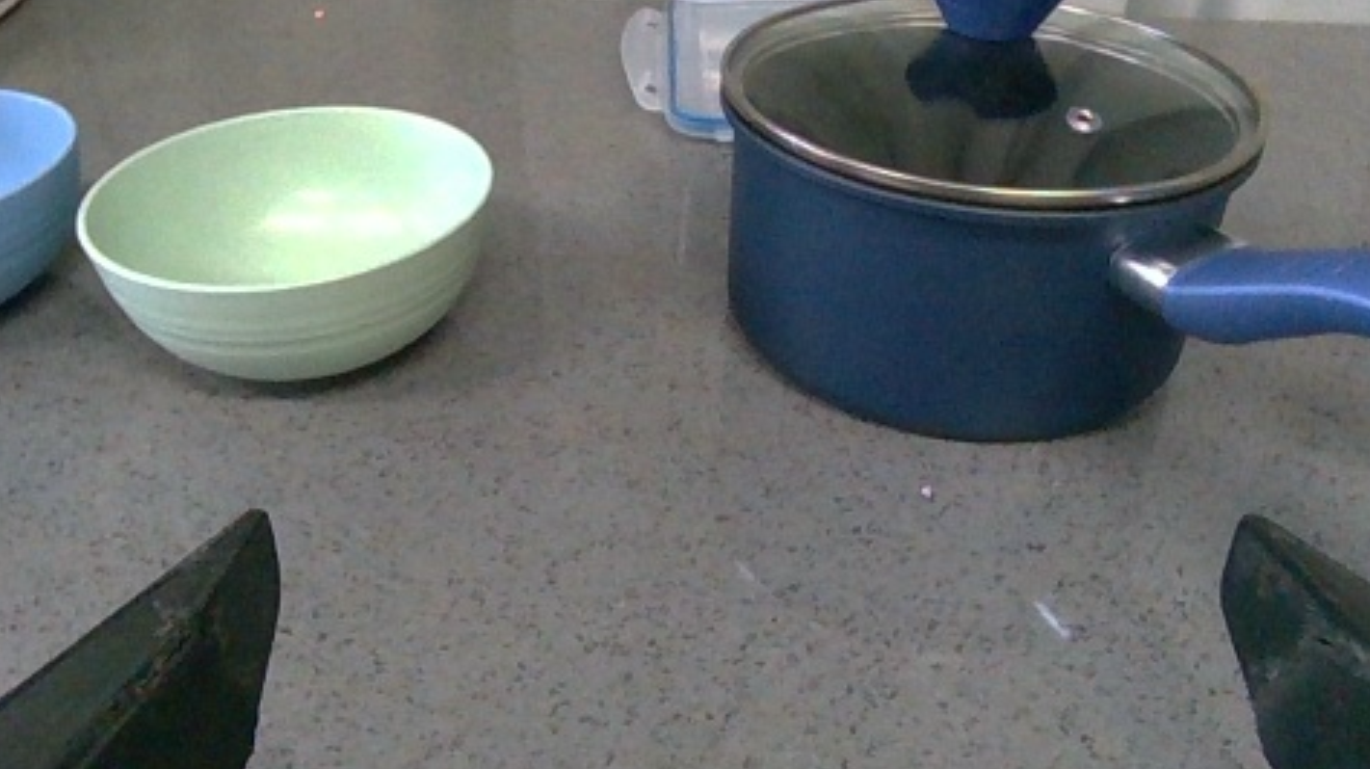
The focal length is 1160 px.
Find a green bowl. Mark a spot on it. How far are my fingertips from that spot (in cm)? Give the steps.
Where the fingertips would meet: at (724, 544), depth ≈ 10.0 cm
Green bowl: at (290, 244), depth ≈ 42.9 cm
Ahead = object depth - fingertip depth = 42.9 - 10.0 = 32.9 cm
Right of the fingertips ≈ -13.6 cm
Down from the fingertips ≈ -3.8 cm
Distance = √(ahead² + right² + down²) = √(32.9² + (-13.6)² + (-3.8)²) = 35.8 cm
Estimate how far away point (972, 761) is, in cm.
25.7
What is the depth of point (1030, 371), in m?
0.34
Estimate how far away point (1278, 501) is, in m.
0.33
